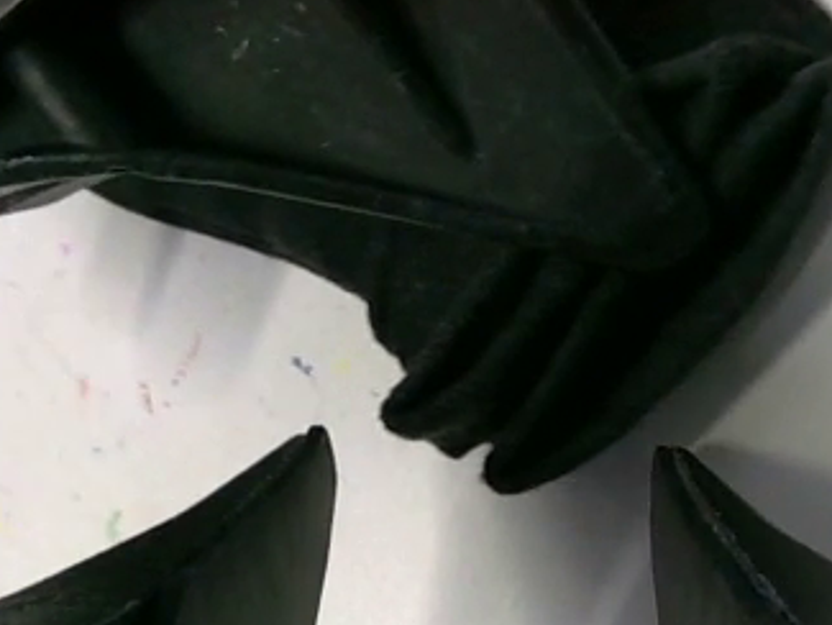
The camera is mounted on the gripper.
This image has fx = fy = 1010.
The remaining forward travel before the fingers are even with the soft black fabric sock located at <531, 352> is 0.4 inches.
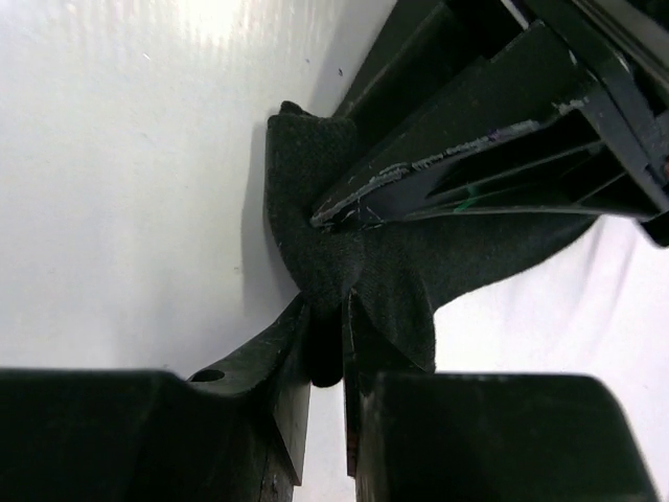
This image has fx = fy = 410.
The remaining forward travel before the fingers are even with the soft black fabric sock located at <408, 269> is 0.9 inches.
